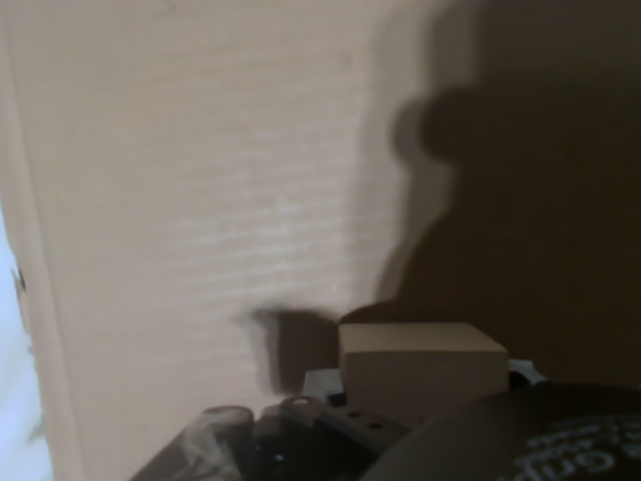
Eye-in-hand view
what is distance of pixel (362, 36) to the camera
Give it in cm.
23.6 centimetres or so.

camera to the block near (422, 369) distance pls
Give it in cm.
Roughly 16.6 centimetres.

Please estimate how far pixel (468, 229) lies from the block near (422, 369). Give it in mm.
About 89 millimetres apart.

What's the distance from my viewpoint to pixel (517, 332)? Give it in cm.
24.3 centimetres.

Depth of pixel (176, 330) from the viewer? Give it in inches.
I'd estimate 9.6 inches.

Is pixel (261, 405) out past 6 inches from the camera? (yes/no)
Yes.

